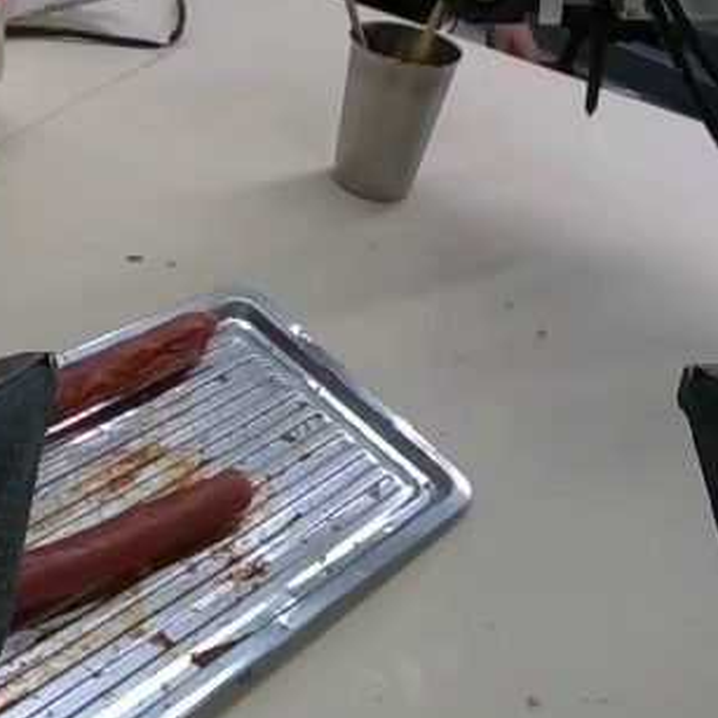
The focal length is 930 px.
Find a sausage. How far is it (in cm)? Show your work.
Pixel: (153, 531)
Edge pixels: (119, 517), (142, 572)
Size in pixels = sqrt((142 - 119)^2 + (572 - 517)^2) = 60 px
Real size: about 1.9 cm
Distance from the camera = focal length * real size / size in pixels = 930 * 1.9 / 60 = 29.4 cm
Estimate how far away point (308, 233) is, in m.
0.478
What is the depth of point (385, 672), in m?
0.283
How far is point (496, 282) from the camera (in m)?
0.472
